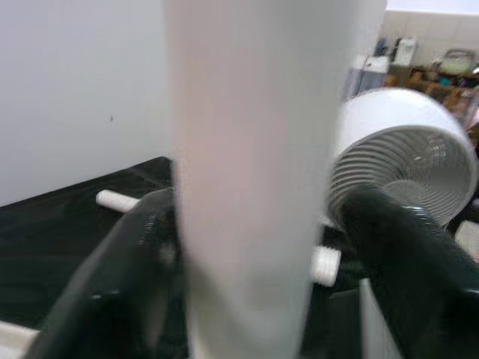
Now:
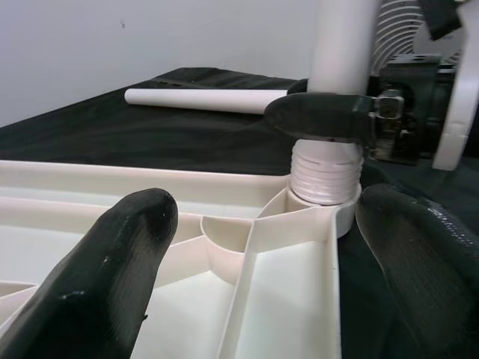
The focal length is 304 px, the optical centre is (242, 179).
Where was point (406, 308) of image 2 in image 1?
on the gripper
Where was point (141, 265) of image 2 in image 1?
on the gripper
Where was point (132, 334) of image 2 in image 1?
on the gripper
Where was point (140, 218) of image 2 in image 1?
on the gripper
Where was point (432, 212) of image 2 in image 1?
on the gripper
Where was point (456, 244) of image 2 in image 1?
on the gripper
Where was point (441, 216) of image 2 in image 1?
on the gripper
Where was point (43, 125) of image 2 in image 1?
out of view
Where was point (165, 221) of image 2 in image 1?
on the gripper
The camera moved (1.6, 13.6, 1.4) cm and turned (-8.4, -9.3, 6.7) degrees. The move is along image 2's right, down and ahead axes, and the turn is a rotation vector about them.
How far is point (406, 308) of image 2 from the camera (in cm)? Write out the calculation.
Match in image 1: it moves with the camera, so can't triangulate
Estimated depth ≈ 7.6 cm
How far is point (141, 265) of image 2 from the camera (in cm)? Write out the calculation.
Match in image 1: it moves with the camera, so can't triangulate
Estimated depth ≈ 7.3 cm
